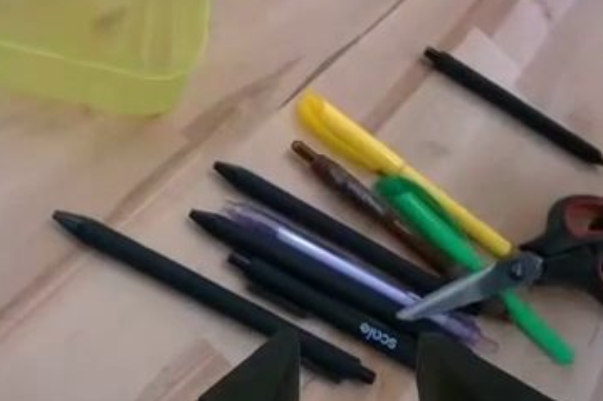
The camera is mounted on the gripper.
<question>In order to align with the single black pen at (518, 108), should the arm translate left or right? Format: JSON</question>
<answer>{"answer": "right"}</answer>
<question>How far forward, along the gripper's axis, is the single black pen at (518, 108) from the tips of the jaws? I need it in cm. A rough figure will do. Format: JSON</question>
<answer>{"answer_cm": 26}</answer>
